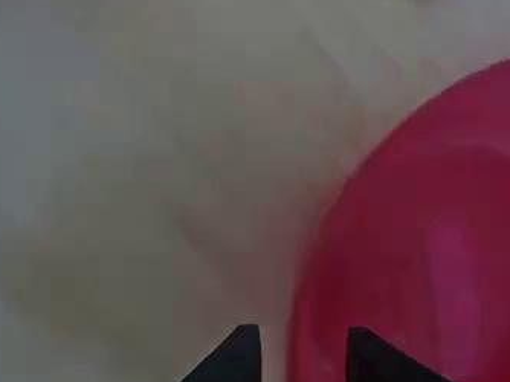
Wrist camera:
From the tips of the fingers, how far forward along the approach axis is the small magenta bowl seen at (475, 274)?
=> To be level with the small magenta bowl seen at (475, 274), the gripper must still advance 43 mm.
Would you say the small magenta bowl seen at (475, 274) is left or right of the gripper?
=> With respect to the fingers, the small magenta bowl seen at (475, 274) is located on the right.
